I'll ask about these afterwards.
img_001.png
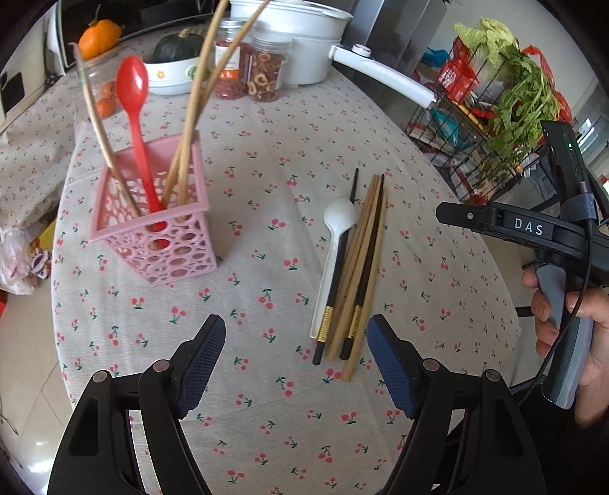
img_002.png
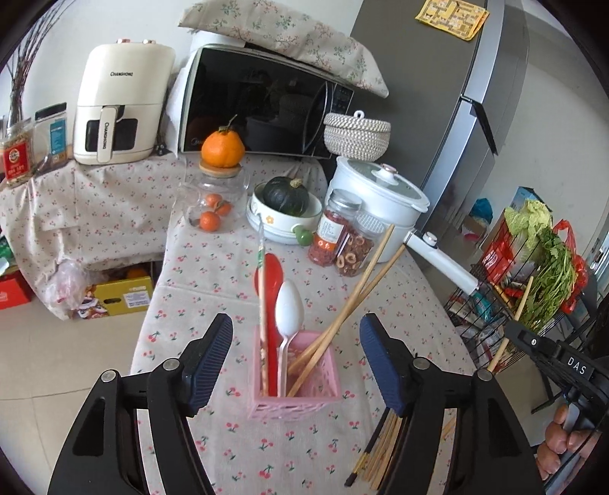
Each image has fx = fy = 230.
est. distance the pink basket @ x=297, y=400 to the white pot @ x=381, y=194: 37.6cm.
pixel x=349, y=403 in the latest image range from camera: 26.4cm.
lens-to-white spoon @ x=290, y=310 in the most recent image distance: 19.6cm.
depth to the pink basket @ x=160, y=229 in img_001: 12.3cm.
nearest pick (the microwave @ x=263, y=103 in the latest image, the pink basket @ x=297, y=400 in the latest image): The pink basket.
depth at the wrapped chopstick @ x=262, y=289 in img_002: 19.5cm.
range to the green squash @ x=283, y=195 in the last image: 45.4cm.
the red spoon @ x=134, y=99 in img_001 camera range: 9.9cm.
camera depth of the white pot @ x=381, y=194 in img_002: 41.2cm.
